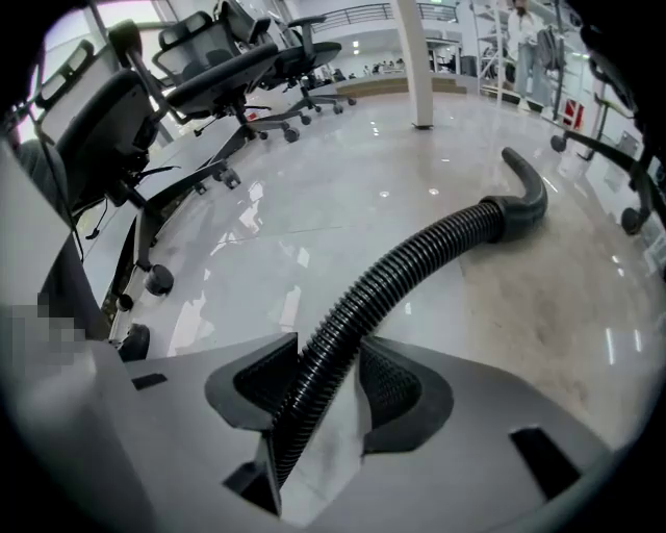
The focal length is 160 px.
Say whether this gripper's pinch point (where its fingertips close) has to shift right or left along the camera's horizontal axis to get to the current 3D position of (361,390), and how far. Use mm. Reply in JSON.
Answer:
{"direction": "right", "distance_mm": 32}

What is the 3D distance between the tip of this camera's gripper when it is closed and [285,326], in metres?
0.062

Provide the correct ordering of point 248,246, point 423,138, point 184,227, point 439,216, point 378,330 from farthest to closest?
point 184,227 → point 423,138 → point 248,246 → point 439,216 → point 378,330

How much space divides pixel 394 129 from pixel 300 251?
487 mm

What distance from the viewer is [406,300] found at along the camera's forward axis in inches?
5.17

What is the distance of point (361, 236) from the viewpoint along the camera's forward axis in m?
0.186

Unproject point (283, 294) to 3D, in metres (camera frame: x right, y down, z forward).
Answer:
(-0.053, 0.038, 0.176)

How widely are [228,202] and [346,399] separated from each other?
528 millimetres

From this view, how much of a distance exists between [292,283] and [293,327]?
2.00 inches

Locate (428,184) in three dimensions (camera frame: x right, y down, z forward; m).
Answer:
(0.151, -0.117, 0.203)

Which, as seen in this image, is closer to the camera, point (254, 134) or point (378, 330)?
point (378, 330)

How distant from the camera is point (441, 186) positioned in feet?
0.633

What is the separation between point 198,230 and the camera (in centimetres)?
38.3

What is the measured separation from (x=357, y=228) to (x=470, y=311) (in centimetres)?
15.2

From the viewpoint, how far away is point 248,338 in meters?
0.156

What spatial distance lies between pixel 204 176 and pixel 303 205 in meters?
0.476

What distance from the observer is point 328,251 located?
19.0 cm

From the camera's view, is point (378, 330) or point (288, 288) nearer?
point (378, 330)

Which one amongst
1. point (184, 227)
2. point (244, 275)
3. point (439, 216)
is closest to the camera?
point (439, 216)

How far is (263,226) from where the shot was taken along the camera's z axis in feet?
0.875

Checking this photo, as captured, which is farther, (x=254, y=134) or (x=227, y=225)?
(x=254, y=134)

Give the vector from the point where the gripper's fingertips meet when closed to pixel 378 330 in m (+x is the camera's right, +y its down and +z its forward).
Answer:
(0.049, 0.006, 0.018)

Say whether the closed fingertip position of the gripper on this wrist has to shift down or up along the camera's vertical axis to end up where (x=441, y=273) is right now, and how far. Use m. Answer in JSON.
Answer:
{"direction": "up", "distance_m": 0.042}

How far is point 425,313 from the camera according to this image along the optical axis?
0.392ft

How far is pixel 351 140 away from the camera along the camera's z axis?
1.311ft

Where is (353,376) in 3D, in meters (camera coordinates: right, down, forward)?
(0.019, 0.094, 0.111)
